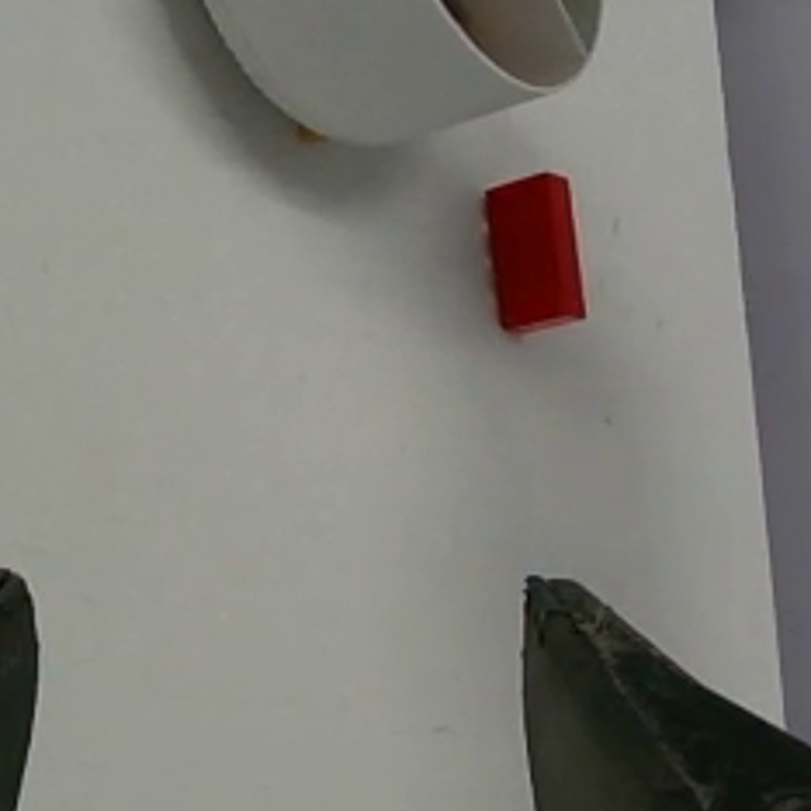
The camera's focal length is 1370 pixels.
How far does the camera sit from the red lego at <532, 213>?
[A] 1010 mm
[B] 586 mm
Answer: [B]
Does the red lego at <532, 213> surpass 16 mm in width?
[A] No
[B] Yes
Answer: [B]
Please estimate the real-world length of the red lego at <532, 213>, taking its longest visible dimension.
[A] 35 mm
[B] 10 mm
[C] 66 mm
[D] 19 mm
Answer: [C]
